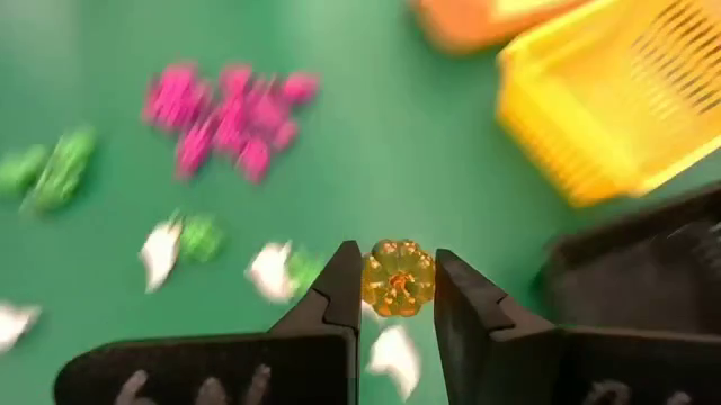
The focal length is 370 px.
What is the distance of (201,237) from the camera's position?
21.9cm

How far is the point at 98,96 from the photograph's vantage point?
0.879 feet

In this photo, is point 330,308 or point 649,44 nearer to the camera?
point 330,308

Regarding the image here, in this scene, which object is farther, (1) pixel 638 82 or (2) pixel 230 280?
(1) pixel 638 82

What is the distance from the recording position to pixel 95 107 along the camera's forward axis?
0.264 meters

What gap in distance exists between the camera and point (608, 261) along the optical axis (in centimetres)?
24.0

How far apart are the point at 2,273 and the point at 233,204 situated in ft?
0.459

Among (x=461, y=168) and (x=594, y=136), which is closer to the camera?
(x=594, y=136)

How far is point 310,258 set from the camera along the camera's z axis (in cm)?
22.1

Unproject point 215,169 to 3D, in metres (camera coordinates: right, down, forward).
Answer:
(-0.099, -0.023, 0.246)

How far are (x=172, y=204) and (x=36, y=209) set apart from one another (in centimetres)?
8.6

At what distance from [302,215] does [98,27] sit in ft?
0.783

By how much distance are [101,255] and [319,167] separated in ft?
0.475

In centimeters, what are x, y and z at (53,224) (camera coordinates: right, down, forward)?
(-19.6, 1.3, 22.9)

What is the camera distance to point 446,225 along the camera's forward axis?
0.234 meters

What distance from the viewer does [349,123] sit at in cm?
26.3

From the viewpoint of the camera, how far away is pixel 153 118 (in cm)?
25.8

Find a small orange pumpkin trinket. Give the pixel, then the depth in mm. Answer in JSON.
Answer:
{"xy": [397, 278], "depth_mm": 100}
